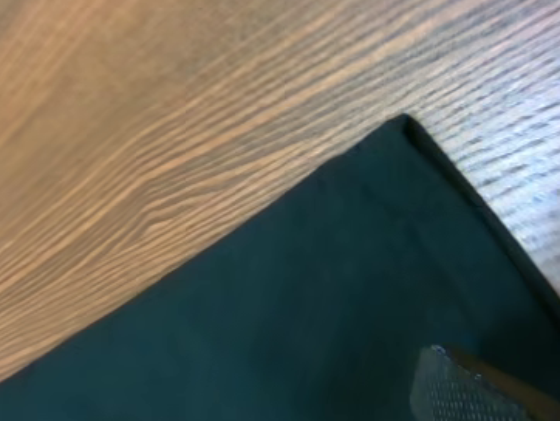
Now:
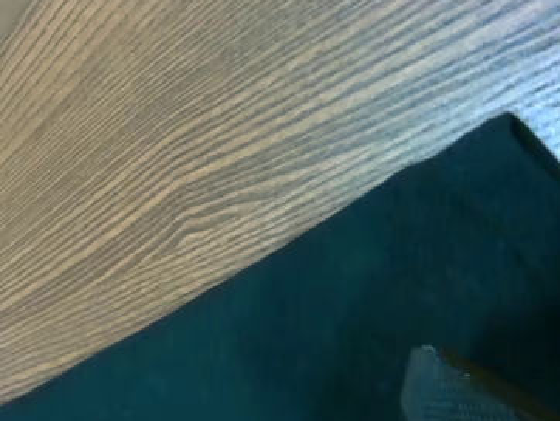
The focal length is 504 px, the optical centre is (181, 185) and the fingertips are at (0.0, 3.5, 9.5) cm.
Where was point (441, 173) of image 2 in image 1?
[353, 165]
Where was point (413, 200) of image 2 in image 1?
[333, 189]
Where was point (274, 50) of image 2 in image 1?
[221, 60]
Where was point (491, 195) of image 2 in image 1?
[391, 182]
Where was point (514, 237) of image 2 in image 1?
[410, 215]
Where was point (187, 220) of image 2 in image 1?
[151, 212]
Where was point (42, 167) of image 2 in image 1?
[20, 168]
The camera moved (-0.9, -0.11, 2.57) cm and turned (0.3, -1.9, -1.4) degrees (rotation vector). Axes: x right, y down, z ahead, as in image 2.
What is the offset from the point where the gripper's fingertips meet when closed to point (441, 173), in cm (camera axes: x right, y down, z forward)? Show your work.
Same point in image 1: (353, 165)
Lens distortion: small
Without the rotation = (353, 165) rotated by (-0.3, 1.9, 1.4) degrees = (372, 172)
Disparity in x = 372 - 441 = -69 px
Pixels from centre = 372 - 181 = 191 px
Depth = (focal length * move right - pixels from centre * move ahead) / disparity = (504 * (-0.9) - 191 * 2.57) / (-69) = (-453.6 - 490.87) / (-69) = -944.47 / (-69) = 13.7 cm
Right of the camera = (x - centre x) * depth / focal length = (441 - 181) * 13.7 / 504 = 7.1 cm
Down from the camera = (y - centre y) * depth / focal length = (173 - 185) * 13.7 / 504 = -0.3 cm
Offset = (right, down, depth) - fingertips = (7.1, -0.3, 13.7) - (0.0, 3.5, 9.5) = (7.1, -3.8, 4.2) cm
Is that point where the fingertips would close? no
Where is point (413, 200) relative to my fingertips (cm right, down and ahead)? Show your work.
Same point in image 1: (333, 189)
Lens distortion: small
Without the rotation = (333, 189) rotated by (-0.3, 1.9, 1.4) degrees = (351, 196)
Disparity in x = 351 - 413 = -62 px
Pixels from centre = 351 - 181 = 170 px
Depth = (focal length * move right - pixels from centre * move ahead) / disparity = (504 * (-0.9) - 170 * 2.57) / (-62) = (-453.6 - 436.9) / (-62) = -890.5 / (-62) = 14.4 cm
Right of the camera = (x - centre x) * depth / focal length = (413 - 181) * 14.4 / 504 = 6.6 cm
Down from the camera = (y - centre y) * depth / focal length = (200 - 185) * 14.4 / 504 = 0.4 cm
Offset = (right, down, depth) - fingertips = (6.6, 0.4, 14.4) - (0.0, 3.5, 9.5) = (6.6, -3.1, 4.9) cm
Is that point where the fingertips would close? no
